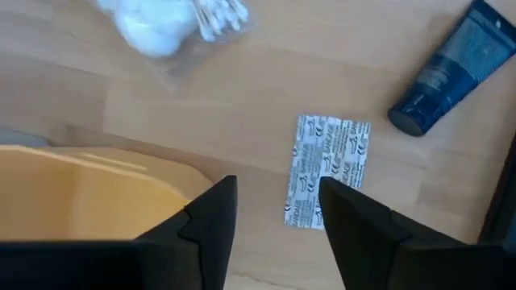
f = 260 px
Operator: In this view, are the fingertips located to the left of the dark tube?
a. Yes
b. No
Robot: a
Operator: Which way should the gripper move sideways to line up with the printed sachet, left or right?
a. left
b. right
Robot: b
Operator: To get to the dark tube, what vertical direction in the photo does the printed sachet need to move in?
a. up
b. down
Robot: a
